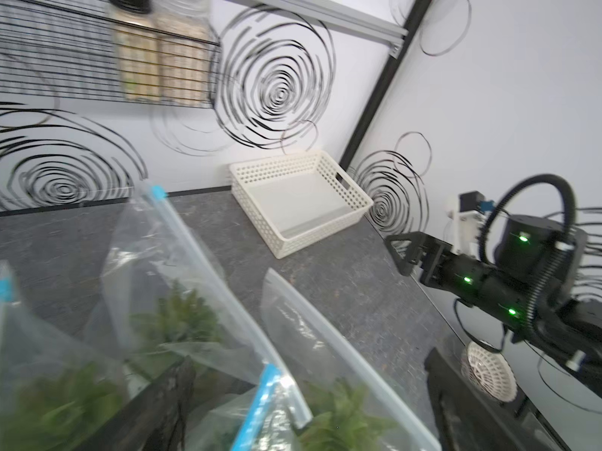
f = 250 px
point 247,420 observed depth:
17.0 centimeters.
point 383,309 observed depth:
60.9 centimeters.
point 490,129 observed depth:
55.1 centimeters.
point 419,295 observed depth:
66.9 centimeters.
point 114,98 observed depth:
47.2 centimeters.
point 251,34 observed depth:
50.3 centimeters.
